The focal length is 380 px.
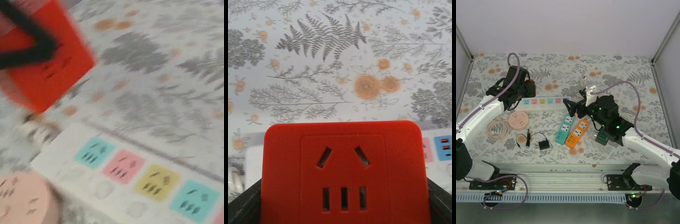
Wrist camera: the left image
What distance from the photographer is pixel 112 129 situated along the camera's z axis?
48.1cm

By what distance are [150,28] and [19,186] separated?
0.345m

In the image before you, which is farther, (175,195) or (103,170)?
(103,170)

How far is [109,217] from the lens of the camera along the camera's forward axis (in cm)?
35.8

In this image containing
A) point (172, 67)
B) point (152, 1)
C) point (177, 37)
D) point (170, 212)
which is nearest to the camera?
point (170, 212)

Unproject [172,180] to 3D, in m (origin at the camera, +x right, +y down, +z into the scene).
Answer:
(0.058, 0.064, 0.361)

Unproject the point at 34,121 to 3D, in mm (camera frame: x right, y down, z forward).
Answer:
(-104, 11, 538)

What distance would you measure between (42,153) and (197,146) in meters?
0.173

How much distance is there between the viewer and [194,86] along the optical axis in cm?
49.3

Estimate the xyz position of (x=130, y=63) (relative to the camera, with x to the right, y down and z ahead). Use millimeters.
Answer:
(29, -74, 575)

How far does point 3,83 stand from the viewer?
26.8 centimetres

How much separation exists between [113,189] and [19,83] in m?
0.163

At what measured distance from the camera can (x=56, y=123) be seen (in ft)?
1.708

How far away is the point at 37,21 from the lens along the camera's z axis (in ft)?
0.809

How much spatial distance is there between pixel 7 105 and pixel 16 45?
13.77 inches

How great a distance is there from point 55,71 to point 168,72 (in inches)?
11.30

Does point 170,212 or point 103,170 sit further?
point 103,170

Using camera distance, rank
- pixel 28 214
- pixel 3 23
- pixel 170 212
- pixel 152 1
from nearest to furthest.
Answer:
1. pixel 3 23
2. pixel 170 212
3. pixel 28 214
4. pixel 152 1

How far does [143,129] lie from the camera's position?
0.465 m

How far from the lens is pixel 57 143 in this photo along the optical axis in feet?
1.464

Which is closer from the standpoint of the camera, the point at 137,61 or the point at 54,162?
the point at 54,162

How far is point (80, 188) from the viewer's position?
0.390 metres

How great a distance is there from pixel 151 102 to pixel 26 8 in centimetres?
26.1
